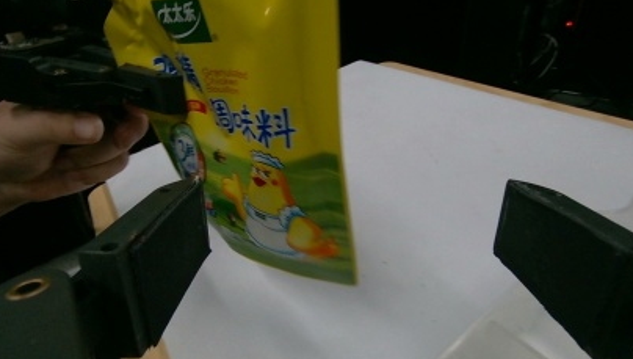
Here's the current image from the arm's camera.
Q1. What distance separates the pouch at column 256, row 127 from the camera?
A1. I'd say 16.8 cm.

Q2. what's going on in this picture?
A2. a hand working a black gripper is holding up a yellow and green bag of granulated chicken bouillon with a cartoon chicken on it, above a white table, with another gripper's black jaws in the foreground.

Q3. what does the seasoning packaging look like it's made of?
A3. it looks like flexible, glossy printed plastic.

